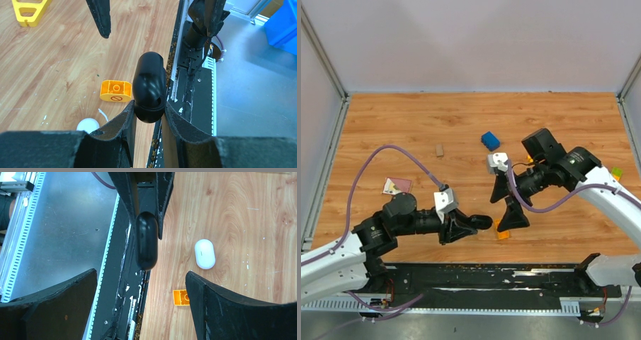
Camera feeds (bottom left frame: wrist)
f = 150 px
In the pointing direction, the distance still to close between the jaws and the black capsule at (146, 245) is 2.6 cm.
